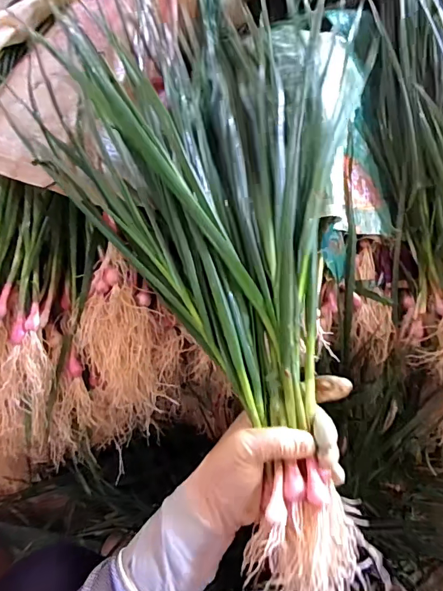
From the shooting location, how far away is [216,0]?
52.5cm

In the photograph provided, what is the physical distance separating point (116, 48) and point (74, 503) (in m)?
0.677

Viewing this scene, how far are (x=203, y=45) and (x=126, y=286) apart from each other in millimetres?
291

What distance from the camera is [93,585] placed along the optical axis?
12.97 inches

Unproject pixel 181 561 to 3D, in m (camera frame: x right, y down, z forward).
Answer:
(-0.030, 0.198, 0.324)

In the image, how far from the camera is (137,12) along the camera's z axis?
17.10 inches

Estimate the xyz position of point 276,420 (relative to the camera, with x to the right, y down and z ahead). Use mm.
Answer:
(42, 96, 338)

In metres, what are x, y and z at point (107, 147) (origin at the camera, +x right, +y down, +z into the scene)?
(-0.108, -0.139, 0.402)

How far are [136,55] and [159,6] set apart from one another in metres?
0.072

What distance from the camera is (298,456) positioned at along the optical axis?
317 mm

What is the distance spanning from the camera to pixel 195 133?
16.90 inches

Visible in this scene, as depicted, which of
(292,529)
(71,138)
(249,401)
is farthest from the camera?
(71,138)

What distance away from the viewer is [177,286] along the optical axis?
36.8cm

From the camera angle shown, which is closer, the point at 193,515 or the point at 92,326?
the point at 193,515

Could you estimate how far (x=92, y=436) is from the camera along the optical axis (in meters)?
0.433

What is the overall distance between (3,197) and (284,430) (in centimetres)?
35.2

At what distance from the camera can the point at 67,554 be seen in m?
0.391

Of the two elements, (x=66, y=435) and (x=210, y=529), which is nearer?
(x=210, y=529)

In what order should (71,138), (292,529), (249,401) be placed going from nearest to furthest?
(292,529)
(249,401)
(71,138)

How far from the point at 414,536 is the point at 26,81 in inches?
33.49

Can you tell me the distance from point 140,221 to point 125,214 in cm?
1.7

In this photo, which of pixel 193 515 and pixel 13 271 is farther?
pixel 13 271

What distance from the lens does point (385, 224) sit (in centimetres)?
51.0
